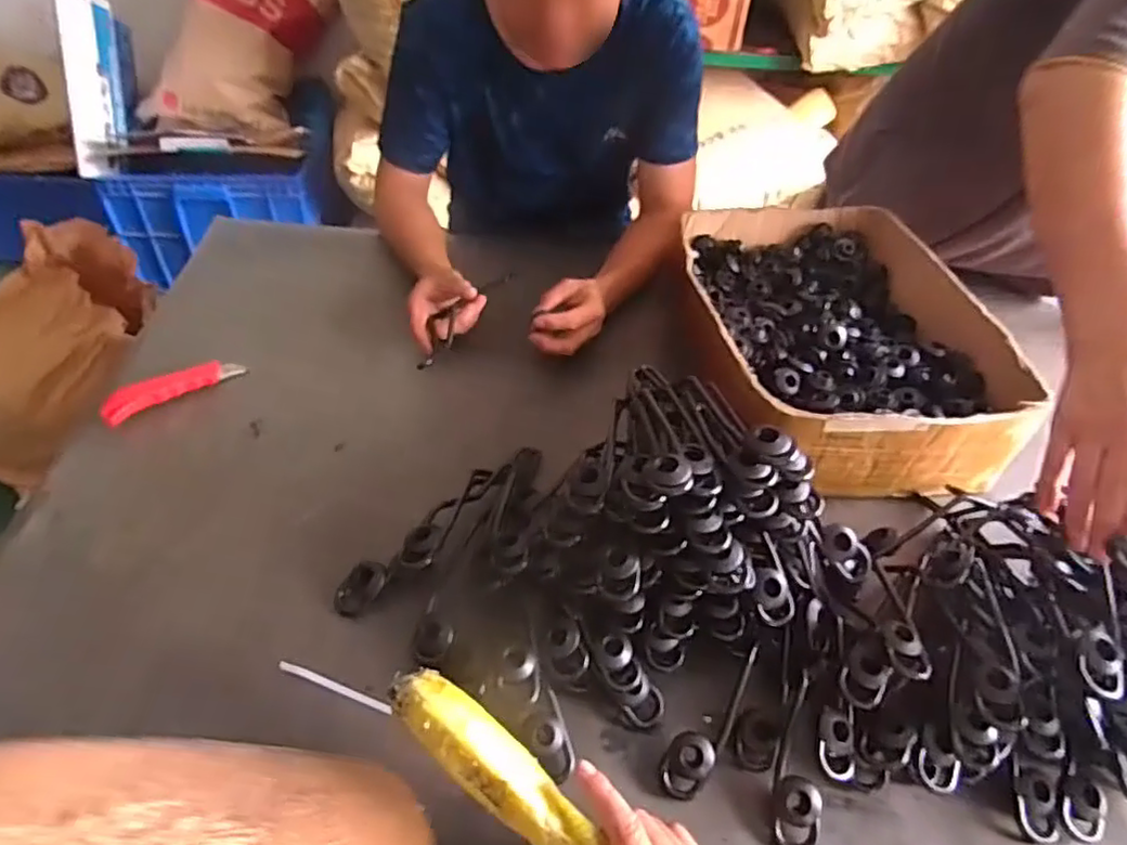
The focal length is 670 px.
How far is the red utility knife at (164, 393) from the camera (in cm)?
75.0
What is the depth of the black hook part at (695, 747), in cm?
53.0
